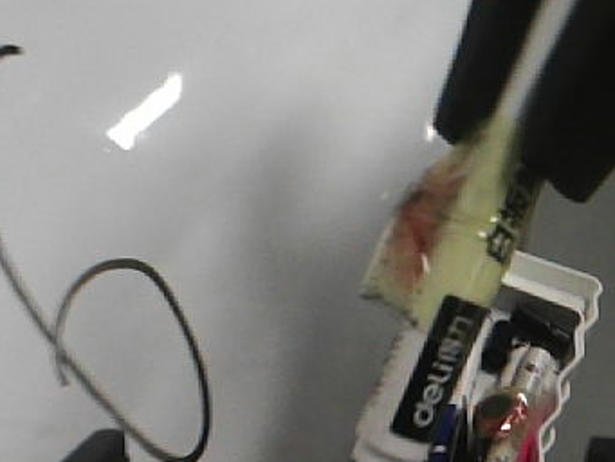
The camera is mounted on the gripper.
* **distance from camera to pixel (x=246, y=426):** 24.9cm.
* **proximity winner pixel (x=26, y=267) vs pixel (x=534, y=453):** Pixel (x=26, y=267).
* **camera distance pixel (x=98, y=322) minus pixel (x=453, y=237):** 5.8cm.
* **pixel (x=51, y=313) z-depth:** 22.1cm.
